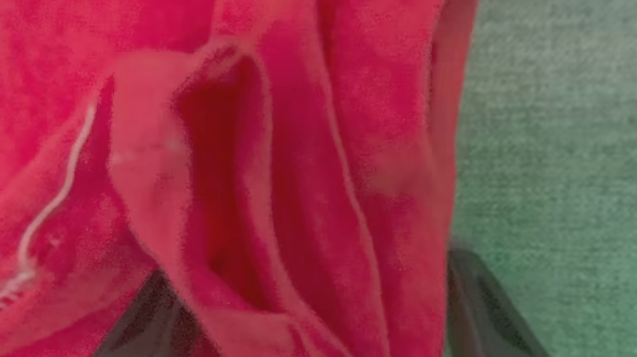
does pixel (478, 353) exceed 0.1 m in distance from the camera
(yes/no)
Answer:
no
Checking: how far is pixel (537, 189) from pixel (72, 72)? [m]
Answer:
0.071
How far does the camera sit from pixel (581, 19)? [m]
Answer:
0.087
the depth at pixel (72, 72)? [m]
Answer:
0.092
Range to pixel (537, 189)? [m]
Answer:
0.089
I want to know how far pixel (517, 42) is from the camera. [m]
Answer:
0.088
